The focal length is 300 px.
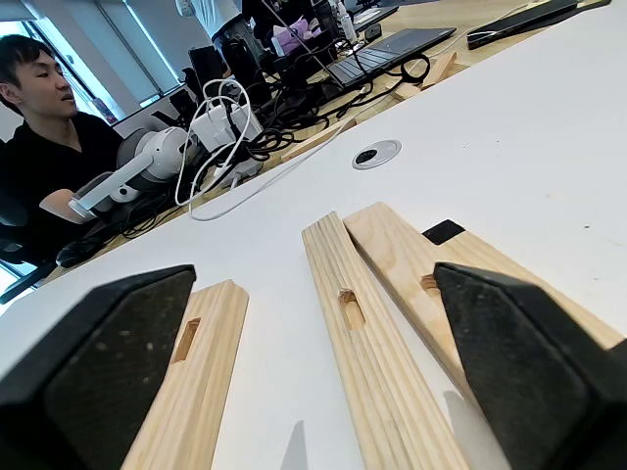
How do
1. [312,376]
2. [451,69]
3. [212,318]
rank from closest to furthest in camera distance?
[312,376], [212,318], [451,69]

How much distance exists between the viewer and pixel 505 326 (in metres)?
0.065

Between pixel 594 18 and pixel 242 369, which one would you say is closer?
pixel 242 369

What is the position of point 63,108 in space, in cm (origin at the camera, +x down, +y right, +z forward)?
(-38.7, -67.0, 79.1)

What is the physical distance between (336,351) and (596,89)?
12.23 inches

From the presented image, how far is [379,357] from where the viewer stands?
0.459 feet

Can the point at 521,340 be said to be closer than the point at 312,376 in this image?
Yes

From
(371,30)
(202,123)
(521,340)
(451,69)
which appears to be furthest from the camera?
(371,30)

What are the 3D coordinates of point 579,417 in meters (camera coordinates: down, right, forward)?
(0.026, 0.042, 0.046)

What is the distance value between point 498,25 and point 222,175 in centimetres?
50.7

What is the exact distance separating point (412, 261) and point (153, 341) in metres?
0.142

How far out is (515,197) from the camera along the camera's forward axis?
203mm

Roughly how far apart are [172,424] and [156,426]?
0.012 meters

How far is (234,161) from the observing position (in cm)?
50.0

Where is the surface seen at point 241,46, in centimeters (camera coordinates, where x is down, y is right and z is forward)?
(-67.7, -23.6, 97.9)

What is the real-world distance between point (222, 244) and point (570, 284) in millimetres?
314

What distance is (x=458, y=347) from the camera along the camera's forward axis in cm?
8.7

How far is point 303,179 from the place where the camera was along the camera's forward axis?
1.262ft

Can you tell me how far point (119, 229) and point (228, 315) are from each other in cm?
54.2

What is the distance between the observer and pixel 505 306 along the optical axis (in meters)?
0.065

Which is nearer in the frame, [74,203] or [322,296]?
[322,296]

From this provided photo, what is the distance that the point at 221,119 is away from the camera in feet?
1.855

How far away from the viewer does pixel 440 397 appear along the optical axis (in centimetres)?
13.4
